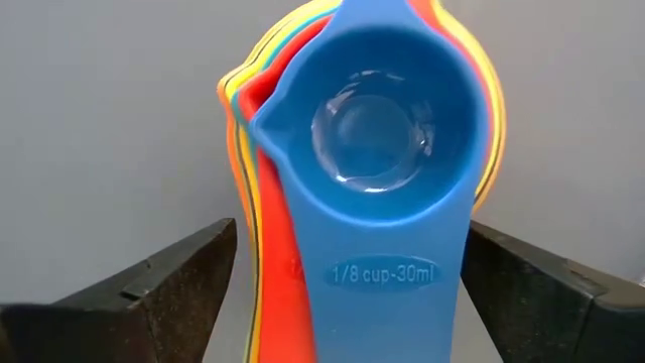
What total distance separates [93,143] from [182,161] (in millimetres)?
44

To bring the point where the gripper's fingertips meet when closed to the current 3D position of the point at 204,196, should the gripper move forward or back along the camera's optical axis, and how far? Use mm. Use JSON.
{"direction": "forward", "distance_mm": 32}

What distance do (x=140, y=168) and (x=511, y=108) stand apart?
159 millimetres

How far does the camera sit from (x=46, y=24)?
148mm

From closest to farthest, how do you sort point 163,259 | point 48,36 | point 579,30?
point 163,259, point 579,30, point 48,36

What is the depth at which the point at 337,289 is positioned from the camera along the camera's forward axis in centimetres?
8.1

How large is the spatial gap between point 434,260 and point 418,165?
0.027m

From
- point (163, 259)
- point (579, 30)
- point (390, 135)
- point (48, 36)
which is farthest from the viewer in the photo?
point (48, 36)

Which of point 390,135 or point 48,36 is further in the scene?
point 48,36

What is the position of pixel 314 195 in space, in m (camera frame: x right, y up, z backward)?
(-0.001, -0.003, -0.079)

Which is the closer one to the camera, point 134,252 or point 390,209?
point 390,209

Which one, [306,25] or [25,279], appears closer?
[306,25]

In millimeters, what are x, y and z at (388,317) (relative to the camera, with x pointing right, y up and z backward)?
(18, -34, -82)

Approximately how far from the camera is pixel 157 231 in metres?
0.143

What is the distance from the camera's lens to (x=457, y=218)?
3.03 inches

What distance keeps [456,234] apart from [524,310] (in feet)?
0.073

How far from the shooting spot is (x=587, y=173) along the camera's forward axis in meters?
0.127

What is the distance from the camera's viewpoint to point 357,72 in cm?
8.5

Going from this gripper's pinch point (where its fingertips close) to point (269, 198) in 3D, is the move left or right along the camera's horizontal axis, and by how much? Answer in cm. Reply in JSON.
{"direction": "left", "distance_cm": 2.3}

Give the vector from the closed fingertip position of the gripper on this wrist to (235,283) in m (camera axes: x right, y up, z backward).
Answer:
(-0.046, -0.025, -0.029)

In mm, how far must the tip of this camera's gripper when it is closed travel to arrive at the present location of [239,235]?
52

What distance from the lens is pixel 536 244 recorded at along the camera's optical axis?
128 millimetres

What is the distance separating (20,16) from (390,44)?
0.579 ft

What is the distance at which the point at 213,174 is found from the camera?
14.0cm

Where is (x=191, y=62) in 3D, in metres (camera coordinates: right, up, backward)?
(-0.056, 0.053, -0.142)

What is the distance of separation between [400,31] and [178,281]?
0.240ft

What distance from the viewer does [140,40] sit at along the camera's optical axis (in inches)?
5.69
